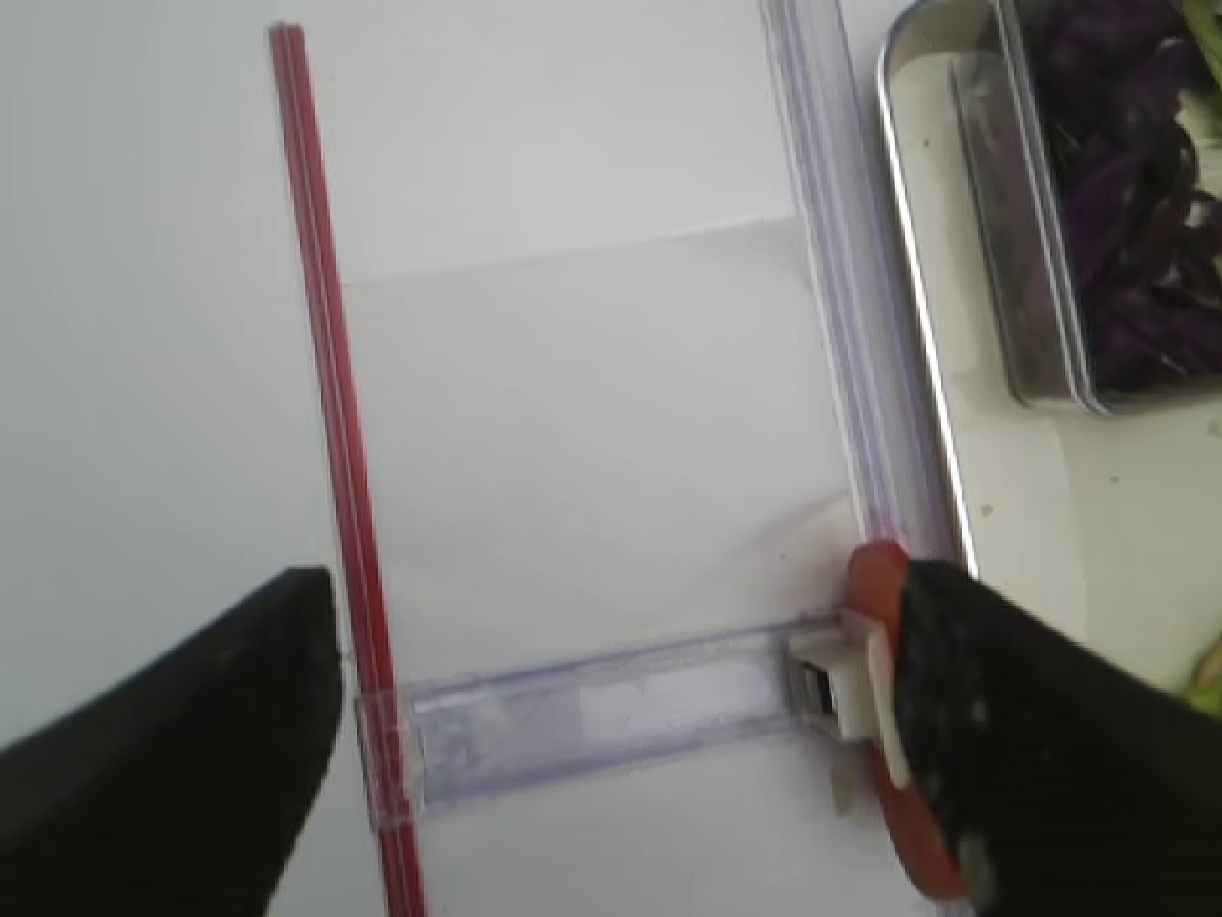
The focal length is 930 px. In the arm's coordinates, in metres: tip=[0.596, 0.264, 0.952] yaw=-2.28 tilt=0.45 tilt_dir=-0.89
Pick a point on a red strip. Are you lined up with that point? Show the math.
Red strip: pixel (354, 514)
Spot straight below the gripper: (561, 541)
Offset right in the image ≈ -0.065 m
Offset up in the image ≈ 0.009 m
Image right, in the arm's axes = (cos(yaw), sin(yaw)) = (cos(-2.28), sin(-2.28)) = (-0.651, -0.759)
Image up, in the arm's axes = (-sin(yaw), cos(yaw)) = (0.759, -0.651)
Move = offset right × image right + offset up × image up = -0.065 × (-0.651, -0.759) + 0.009 × (0.759, -0.651) = (0.049, 0.043) m
Goal = tip + move = (0.596, 0.264) + (0.049, 0.043) = (0.645, 0.307) m
Length of the move = √(0.049² + 0.043²) = 0.065 m
Lined up (within 0.02 m)? 0.065 ≥ 0.02, so no
